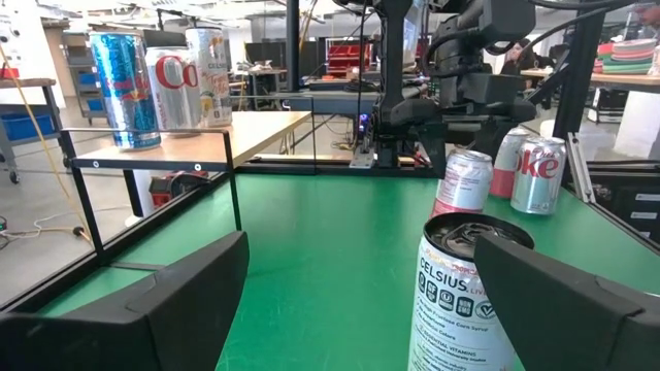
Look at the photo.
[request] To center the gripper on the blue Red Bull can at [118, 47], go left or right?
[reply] Left
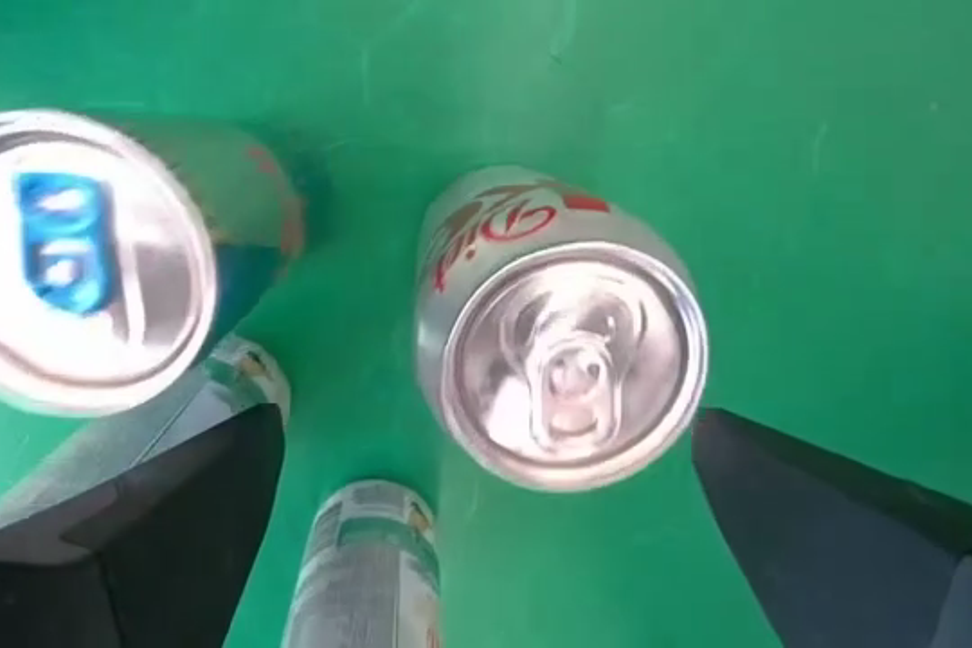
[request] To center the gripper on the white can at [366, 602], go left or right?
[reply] Left
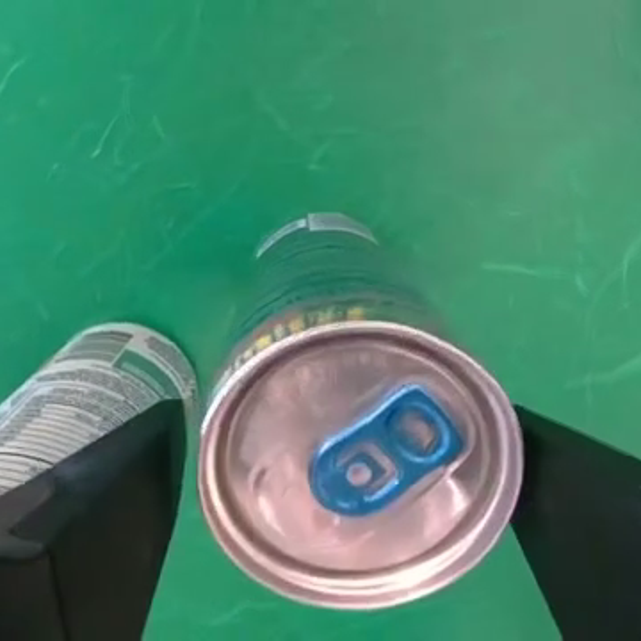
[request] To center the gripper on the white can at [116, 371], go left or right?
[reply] Left
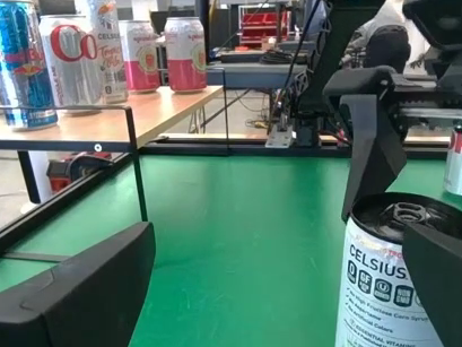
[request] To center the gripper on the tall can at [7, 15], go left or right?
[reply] Left
